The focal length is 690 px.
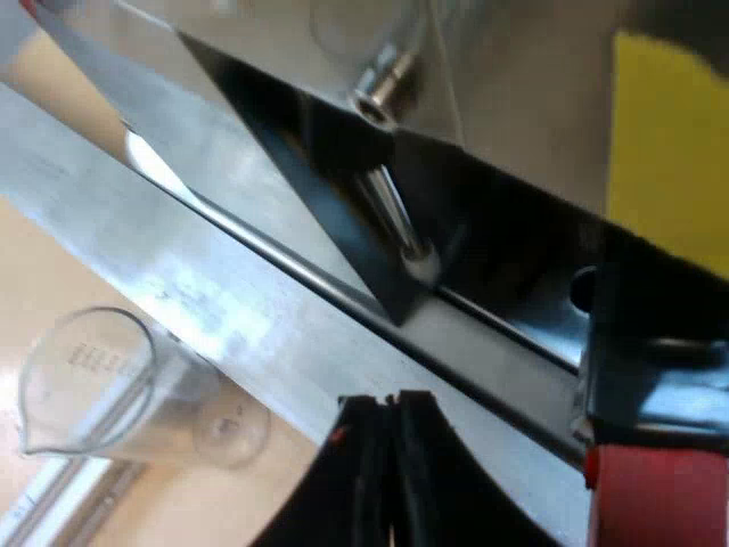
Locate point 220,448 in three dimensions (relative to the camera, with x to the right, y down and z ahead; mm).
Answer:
(-68, 70, 306)

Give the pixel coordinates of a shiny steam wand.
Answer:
(393, 217)

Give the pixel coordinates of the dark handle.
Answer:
(655, 342)

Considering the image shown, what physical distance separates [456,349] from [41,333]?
0.803ft

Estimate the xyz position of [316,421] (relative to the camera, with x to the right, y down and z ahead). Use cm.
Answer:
(-2.3, 5.2, 27.5)

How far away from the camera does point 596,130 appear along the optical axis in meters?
0.082

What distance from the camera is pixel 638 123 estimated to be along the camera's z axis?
7.7cm

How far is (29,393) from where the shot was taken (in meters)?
0.243

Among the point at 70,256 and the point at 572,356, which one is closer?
the point at 572,356

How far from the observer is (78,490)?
0.314 m

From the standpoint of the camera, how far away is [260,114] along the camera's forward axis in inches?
6.32

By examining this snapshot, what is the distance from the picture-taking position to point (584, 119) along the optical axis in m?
0.082

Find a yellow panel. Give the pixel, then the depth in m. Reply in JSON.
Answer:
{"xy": [672, 137], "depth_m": 0.075}

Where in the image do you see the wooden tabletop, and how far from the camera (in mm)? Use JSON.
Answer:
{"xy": [46, 286], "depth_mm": 396}

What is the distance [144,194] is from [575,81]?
0.292 meters

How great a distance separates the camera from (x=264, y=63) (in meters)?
0.122

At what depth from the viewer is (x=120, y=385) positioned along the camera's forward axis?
24.6 centimetres

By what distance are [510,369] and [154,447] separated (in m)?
0.137

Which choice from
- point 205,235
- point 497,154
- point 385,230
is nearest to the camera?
point 497,154

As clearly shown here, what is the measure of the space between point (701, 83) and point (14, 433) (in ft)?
1.258

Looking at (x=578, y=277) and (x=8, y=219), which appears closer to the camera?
(x=578, y=277)

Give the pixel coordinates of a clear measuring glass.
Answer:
(103, 388)
